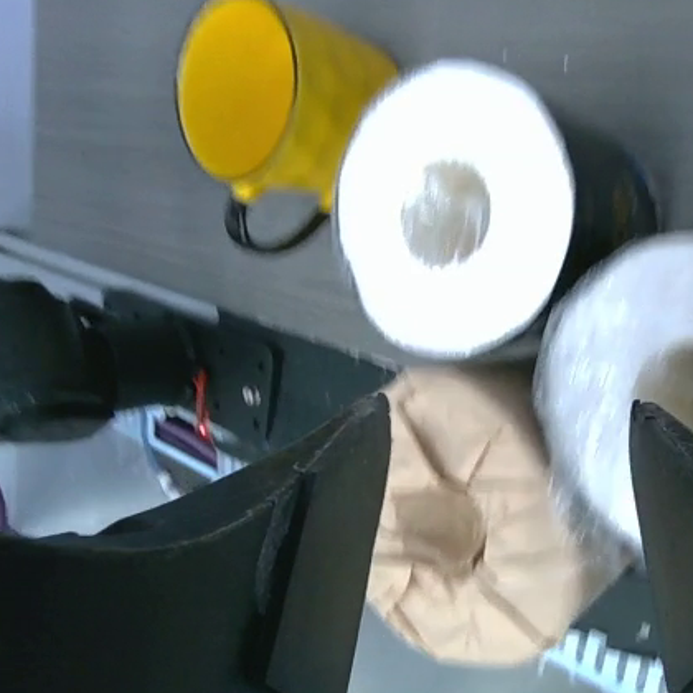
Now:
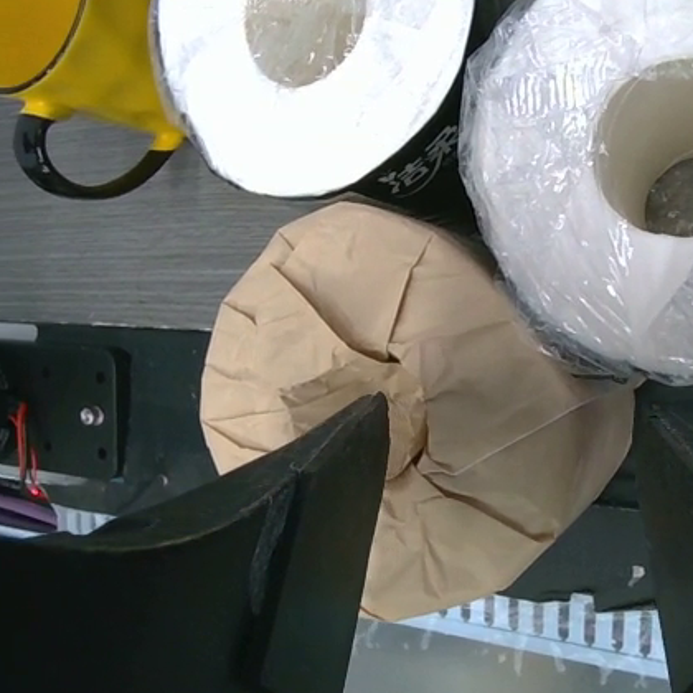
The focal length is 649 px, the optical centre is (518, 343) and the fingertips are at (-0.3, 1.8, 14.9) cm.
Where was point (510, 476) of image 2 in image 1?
[536, 593]
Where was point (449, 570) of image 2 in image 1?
[485, 645]
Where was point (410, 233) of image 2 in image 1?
[491, 414]
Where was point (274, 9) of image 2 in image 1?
[424, 204]
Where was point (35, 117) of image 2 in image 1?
[240, 204]
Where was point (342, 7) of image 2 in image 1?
[472, 218]
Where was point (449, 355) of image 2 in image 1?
[507, 506]
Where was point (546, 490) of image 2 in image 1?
[559, 610]
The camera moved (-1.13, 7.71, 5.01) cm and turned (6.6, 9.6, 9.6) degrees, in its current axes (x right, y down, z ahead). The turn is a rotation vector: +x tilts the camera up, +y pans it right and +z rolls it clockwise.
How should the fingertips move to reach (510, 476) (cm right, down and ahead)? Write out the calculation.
In image 1: (536, 593)
Lens distortion: small
Without the rotation = (536, 593) rotated by (-6.6, -9.6, -9.6) degrees = (476, 687)
Shift in y = 687 - 476 = 211 px
Pixels from centre = 687 - 343 = 344 px
Depth = (focal length * move down - pixels from centre * move ahead) / shift = (649 * 7.71 - 344 * 5.01) / 211 = (5003.79 - 1723.44) / 211 = 3280.35 / 211 = 15.5 cm
Right of the camera = (x - centre x) * depth / focal length = (510 - 518) * 15.5 / 649 = -0.2 cm
Down from the camera = (y - centre y) * depth / focal length = (476 - 343) * 15.5 / 649 = 3.2 cm
From the fingertips = (right, down, depth) - fingertips = (-0.2, 3.2, 15.5) - (-0.3, 1.8, 14.9) = (0.1, 1.4, 0.6) cm
Would closing now pinch that exact spot? maybe
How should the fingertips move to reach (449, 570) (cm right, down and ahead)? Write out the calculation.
In image 1: (485, 645)
Lens distortion: small
Without the rotation = (485, 645) rotated by (-6.6, -9.6, -9.6) degrees = (431, 758)
Shift in y = 758 - 570 = 188 px
Pixels from centre = 758 - 343 = 415 px
Depth = (focal length * move down - pixels from centre * move ahead) / shift = (649 * 7.71 - 415 * 5.01) / 188 = (5003.79 - 2079.15) / 188 = 2924.64 / 188 = 15.6 cm
Right of the camera = (x - centre x) * depth / focal length = (449 - 518) * 15.6 / 649 = -1.7 cm
Down from the camera = (y - centre y) * depth / focal length = (570 - 343) * 15.6 / 649 = 5.5 cm
From the fingertips = (right, down, depth) - fingertips = (-1.7, 5.5, 15.6) - (-0.3, 1.8, 14.9) = (-1.4, 3.7, 0.7) cm
Would closing now pinch that exact spot? no
